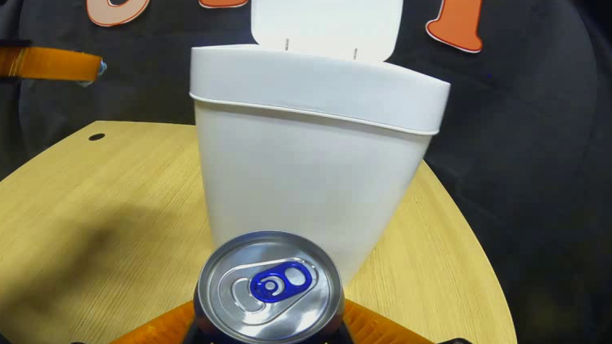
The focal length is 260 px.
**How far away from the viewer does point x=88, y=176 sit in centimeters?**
35.5 cm

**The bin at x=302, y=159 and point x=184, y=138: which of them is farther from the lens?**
point x=184, y=138

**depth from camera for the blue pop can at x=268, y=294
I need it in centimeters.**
9.5 cm

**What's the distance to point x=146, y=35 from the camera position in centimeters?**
45.7 cm

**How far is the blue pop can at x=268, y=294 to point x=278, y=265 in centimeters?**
1.5 cm

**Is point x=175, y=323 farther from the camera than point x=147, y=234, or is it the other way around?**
point x=147, y=234

